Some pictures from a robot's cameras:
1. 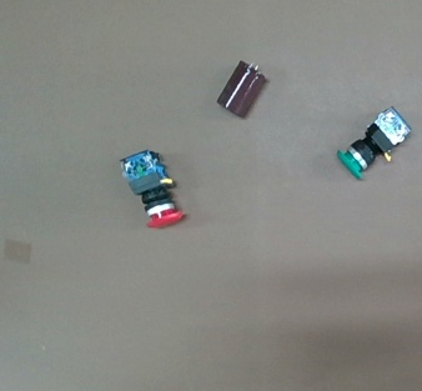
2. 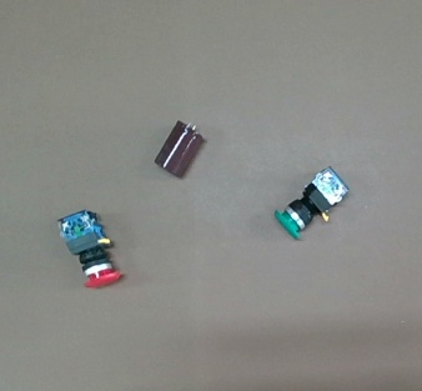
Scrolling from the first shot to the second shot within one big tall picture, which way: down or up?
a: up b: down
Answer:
a: up
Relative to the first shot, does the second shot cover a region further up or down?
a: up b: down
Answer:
a: up
